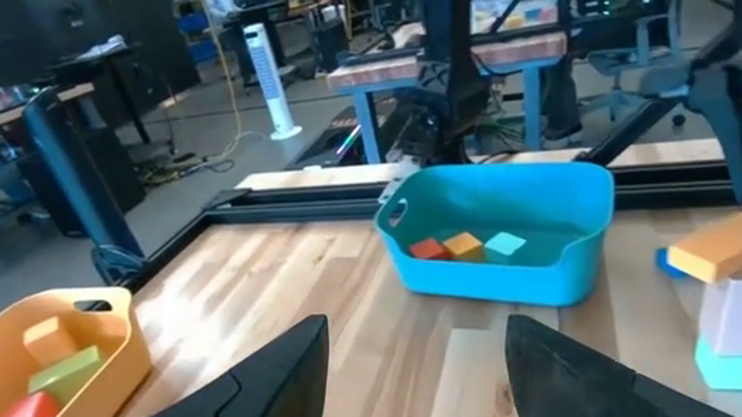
In a horizontally flipped copy of this photo, which side would the red block located at [33, 410] be on compared with the yellow block located at [734, 241], right or left? right
From the camera's view, can you rule out the yellow block located at [734, 241] being to the left of the red block located at [33, 410]? yes
If a printer prints this photo starting from its top edge, which of the red block located at [33, 410] or the yellow block located at [734, 241] gets printed first? the yellow block
Which of the red block located at [33, 410] or the yellow block located at [734, 241] leaves more empty space between itself and the top of the image? the red block
